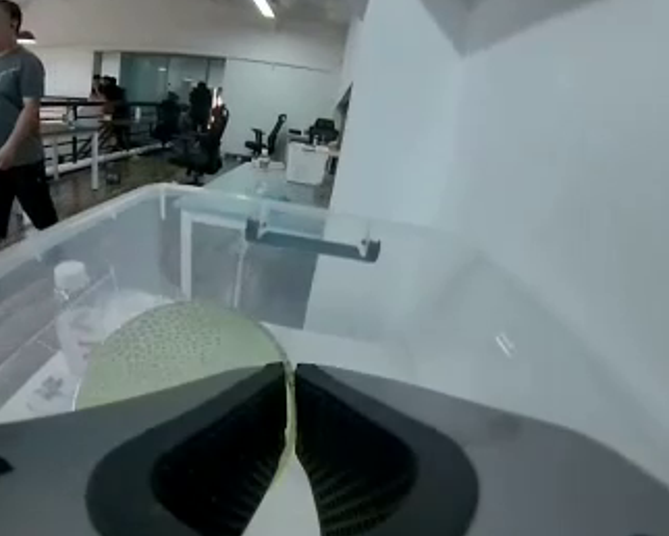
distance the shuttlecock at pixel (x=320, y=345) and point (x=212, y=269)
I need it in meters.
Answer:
This photo doesn't show any shuttlecock.
Does the camera see point (x=188, y=150) at a greater distance than point (x=451, y=69)?
Answer:
yes
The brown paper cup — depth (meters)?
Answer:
I can't tell, because I don't see any brown paper cup.
does the camera sit more than 1 meter from point (x=67, y=131)
Answer:
yes
I want to know how far the bar handle at pixel (x=308, y=244) is from point (x=397, y=192). I need it in meters.
Answer:
about 0.315 meters
